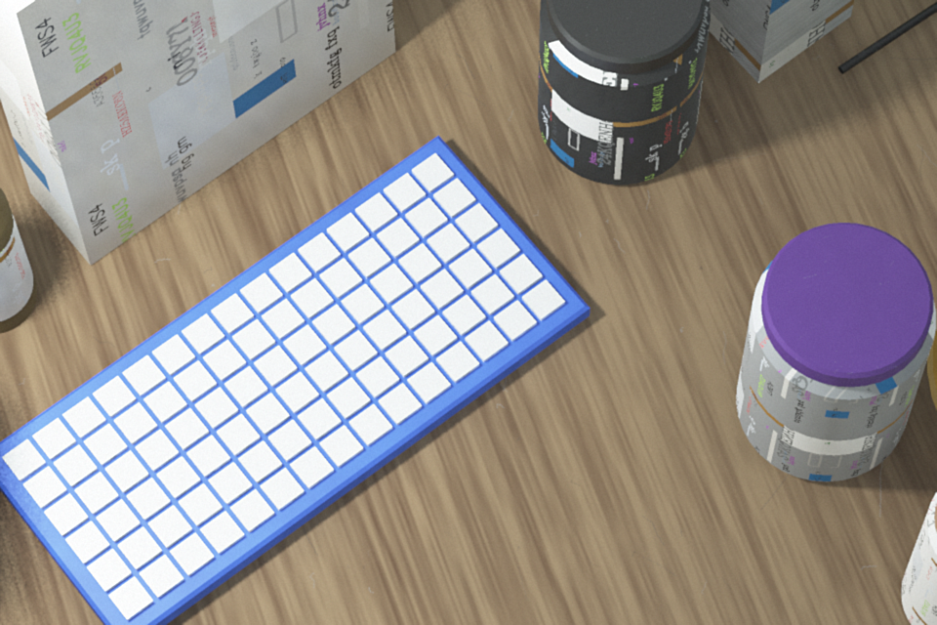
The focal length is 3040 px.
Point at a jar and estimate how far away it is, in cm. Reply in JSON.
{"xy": [835, 352], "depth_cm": 145.0}
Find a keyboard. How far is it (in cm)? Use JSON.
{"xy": [284, 390], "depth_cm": 157.5}
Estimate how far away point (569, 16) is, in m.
1.525
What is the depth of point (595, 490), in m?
1.569
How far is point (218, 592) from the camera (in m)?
1.549
